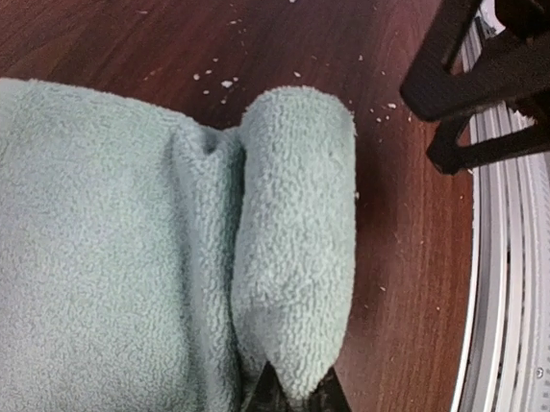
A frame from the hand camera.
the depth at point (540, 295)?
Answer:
21.1 cm
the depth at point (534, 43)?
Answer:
5.8 cm
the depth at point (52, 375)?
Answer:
7.8 cm
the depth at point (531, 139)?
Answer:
11.1 cm
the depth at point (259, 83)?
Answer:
16.0 cm
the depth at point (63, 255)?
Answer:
9.1 cm
